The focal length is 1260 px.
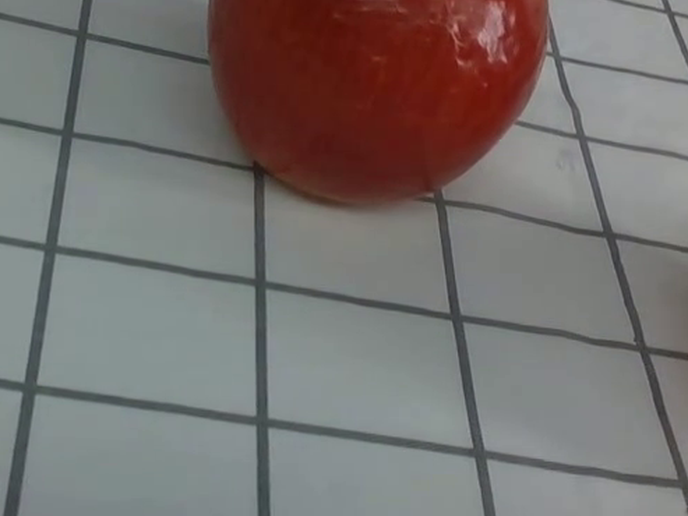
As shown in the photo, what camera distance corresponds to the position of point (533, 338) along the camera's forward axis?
32.2 centimetres

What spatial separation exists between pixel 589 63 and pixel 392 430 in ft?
0.639

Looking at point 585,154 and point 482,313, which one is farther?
point 585,154

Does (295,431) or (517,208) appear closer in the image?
(295,431)

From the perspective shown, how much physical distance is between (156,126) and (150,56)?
0.106 ft

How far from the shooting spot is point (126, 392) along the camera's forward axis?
0.266 metres

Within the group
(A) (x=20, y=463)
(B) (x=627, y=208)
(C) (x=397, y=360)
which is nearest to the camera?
(A) (x=20, y=463)

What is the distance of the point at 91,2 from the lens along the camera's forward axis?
36.6cm

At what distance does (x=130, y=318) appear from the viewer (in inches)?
11.10

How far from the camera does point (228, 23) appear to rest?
0.954ft

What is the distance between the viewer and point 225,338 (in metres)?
0.287

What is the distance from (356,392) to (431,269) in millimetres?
53

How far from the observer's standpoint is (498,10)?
27.5cm

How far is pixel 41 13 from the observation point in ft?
1.158

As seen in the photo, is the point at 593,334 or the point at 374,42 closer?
the point at 374,42

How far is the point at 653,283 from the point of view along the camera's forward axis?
35.6cm

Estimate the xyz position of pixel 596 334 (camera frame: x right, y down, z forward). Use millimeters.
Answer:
(65, 20, 331)

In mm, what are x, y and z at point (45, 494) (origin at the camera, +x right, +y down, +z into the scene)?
(-58, 46, 241)

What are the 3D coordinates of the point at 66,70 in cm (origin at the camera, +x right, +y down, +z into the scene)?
(-7.5, -5.1, 33.7)

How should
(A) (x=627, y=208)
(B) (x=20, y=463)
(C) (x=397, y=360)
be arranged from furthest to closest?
1. (A) (x=627, y=208)
2. (C) (x=397, y=360)
3. (B) (x=20, y=463)

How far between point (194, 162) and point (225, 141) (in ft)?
0.046

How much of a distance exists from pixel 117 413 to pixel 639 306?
154 millimetres

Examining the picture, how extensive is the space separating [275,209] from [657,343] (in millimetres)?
106
